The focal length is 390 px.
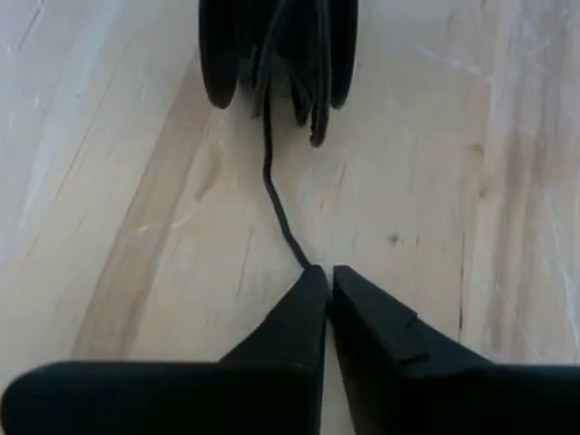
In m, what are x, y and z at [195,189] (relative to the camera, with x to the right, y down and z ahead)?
(-0.027, -0.008, 0.112)

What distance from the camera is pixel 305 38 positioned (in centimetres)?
9.9

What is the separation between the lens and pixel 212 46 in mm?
95

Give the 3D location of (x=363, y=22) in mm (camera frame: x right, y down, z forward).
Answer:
(24, -64, 128)

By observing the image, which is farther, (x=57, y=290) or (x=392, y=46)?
(x=392, y=46)

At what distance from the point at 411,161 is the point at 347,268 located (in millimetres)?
39

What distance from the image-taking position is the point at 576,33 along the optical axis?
0.128 m

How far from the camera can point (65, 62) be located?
0.404 feet

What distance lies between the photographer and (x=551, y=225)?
11.1 centimetres

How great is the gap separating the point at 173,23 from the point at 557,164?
0.127m

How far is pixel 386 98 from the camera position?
0.121m

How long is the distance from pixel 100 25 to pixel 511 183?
138 millimetres

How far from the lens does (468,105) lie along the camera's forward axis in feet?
0.396

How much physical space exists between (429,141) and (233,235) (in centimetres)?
6.4

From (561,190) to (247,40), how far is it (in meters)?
0.098

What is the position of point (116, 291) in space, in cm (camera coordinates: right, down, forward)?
(-4.7, 2.0, 10.4)

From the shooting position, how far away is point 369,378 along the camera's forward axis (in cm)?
6.8

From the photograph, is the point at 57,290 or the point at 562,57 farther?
the point at 562,57

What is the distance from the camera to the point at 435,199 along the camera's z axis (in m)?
0.113

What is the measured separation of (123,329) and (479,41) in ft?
0.454
